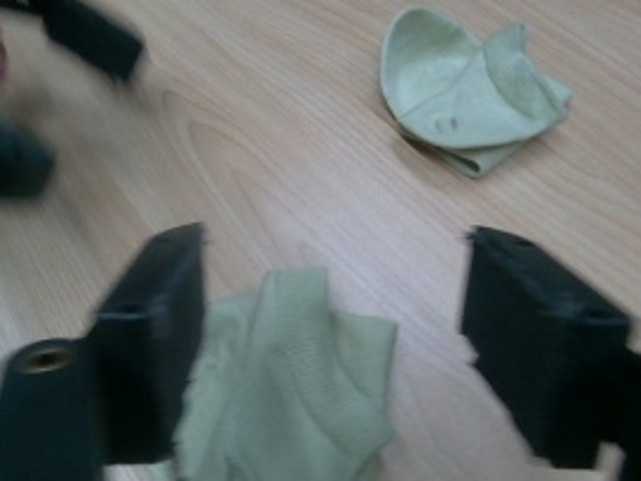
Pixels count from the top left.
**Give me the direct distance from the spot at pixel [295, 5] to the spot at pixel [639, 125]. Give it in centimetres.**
20 centimetres

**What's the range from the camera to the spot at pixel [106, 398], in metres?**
Roughly 0.07 metres.

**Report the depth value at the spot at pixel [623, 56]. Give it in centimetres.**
The depth is 30 centimetres.

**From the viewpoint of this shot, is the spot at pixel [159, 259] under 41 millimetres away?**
no

